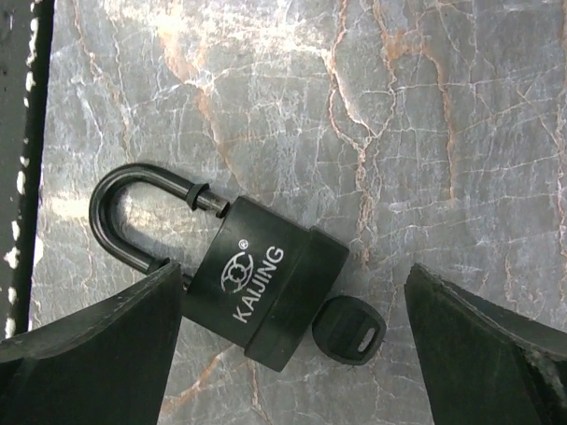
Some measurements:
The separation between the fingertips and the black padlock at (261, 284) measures 1.4 cm.
